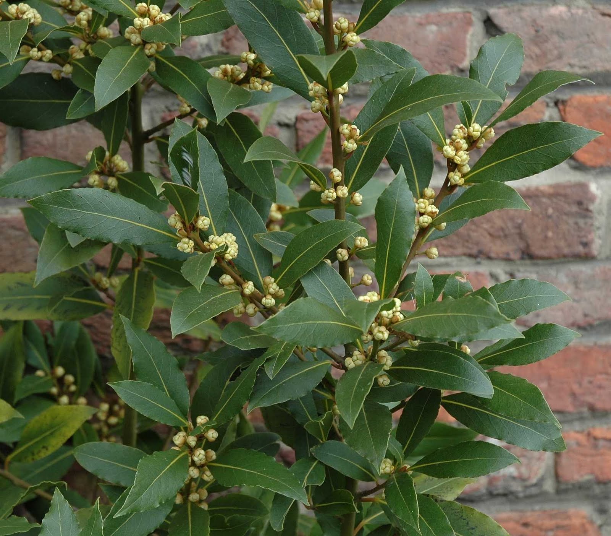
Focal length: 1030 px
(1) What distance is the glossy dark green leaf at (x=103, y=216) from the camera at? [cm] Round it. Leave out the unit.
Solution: 60
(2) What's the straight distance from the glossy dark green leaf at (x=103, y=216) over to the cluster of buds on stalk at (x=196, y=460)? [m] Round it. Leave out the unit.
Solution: 0.16
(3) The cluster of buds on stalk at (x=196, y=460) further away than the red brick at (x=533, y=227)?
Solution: No.
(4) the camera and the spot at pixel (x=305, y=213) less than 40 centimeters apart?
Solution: No.
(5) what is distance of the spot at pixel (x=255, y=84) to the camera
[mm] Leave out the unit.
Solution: 672
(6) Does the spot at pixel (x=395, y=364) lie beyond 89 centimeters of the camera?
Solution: No.
